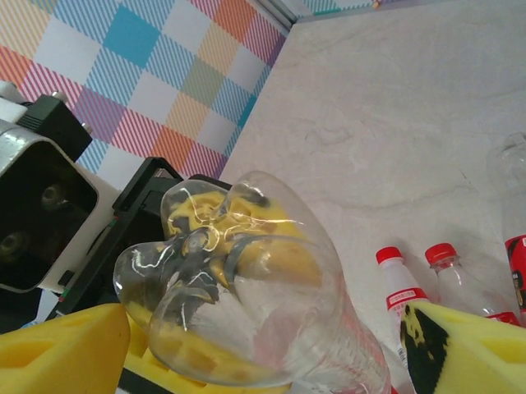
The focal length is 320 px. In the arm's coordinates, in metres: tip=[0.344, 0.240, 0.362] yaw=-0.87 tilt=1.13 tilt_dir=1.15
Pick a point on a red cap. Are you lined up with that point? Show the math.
Red cap: at (442, 250)
Spot straight below the gripper: (503, 354)
Gap right in the picture: about -0.017 m
Gap up in the picture: about 0.101 m
Picture right, in the arm's axes = (cos(yaw), sin(yaw)) = (cos(-0.87), sin(-0.87)) = (0.645, -0.764)
Picture up, in the arm's axes = (-sin(yaw), cos(yaw)) = (0.764, 0.645)
Move = gap right * picture right + gap up * picture up = -0.017 * (0.645, -0.764) + 0.101 * (0.764, 0.645) = (0.066, 0.078) m
Goal = tip + move = (0.344, 0.240) + (0.066, 0.078) = (0.410, 0.318) m
Distance to move = sqrt(0.066^2 + 0.078^2) = 0.102 m
Lined up (within 0.02 m)? 0.102 >= 0.02, so no
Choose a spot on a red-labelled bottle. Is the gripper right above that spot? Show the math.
Red-labelled bottle: at (463, 293)
Spot straight below the gripper: (503, 354)
Gap right in the picture: about -0.013 m
Gap up in the picture: about 0.058 m
Picture right, in the arm's axes = (cos(yaw), sin(yaw)) = (cos(-0.87), sin(-0.87)) = (0.645, -0.764)
Picture up, in the arm's axes = (-sin(yaw), cos(yaw)) = (0.764, 0.645)
Move = gap right * picture right + gap up * picture up = -0.013 * (0.645, -0.764) + 0.058 * (0.764, 0.645) = (0.036, 0.047) m
Goal = tip + move = (0.344, 0.240) + (0.036, 0.047) = (0.380, 0.287) m
Distance to move = sqrt(0.036^2 + 0.047^2) = 0.059 m
Lined up (within 0.02 m)? 0.059 >= 0.02, so no
